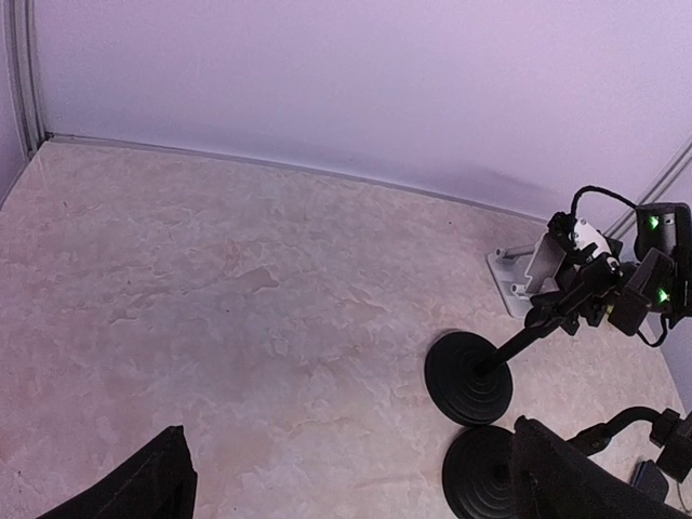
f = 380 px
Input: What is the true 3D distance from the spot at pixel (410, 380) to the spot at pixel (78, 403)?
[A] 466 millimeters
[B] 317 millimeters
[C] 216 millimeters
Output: [B]
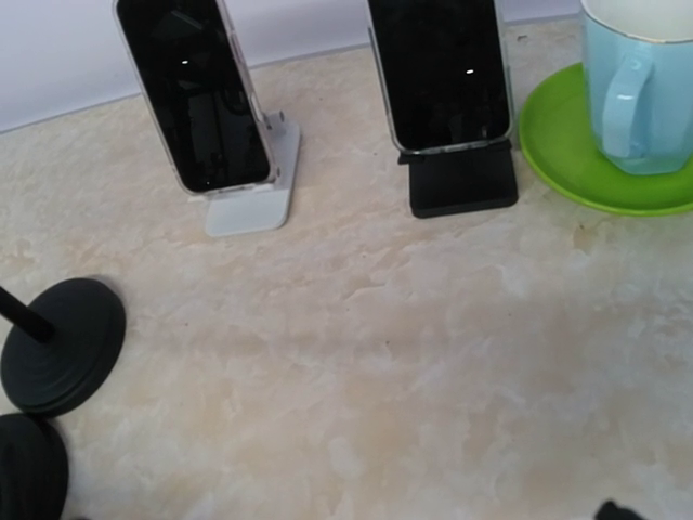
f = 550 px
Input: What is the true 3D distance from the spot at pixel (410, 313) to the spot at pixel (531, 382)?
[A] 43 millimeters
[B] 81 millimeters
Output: [B]
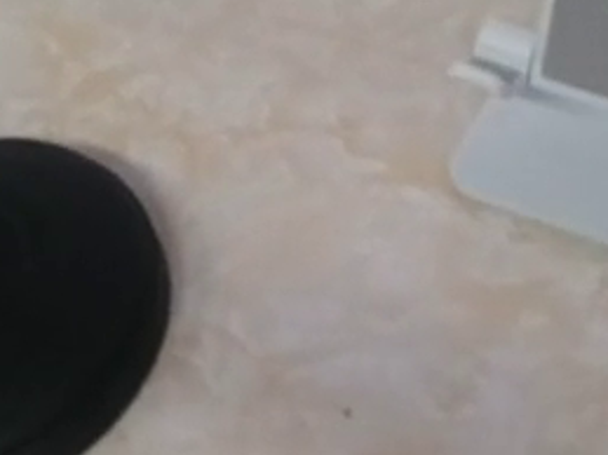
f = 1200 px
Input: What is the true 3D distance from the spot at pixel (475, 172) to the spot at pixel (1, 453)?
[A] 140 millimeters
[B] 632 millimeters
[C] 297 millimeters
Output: [A]
